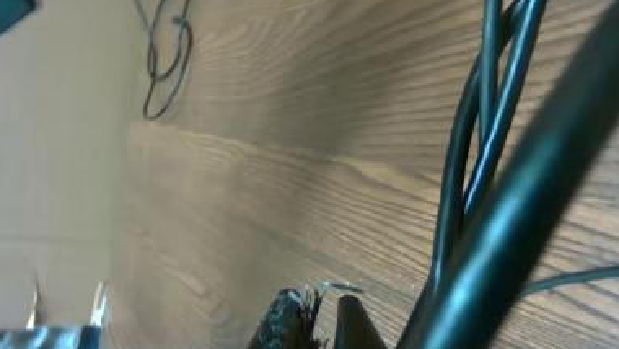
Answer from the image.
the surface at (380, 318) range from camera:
33cm
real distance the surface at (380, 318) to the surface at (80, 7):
78cm
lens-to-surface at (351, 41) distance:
38cm
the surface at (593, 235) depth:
22cm
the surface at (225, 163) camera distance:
56cm
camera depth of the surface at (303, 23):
44cm
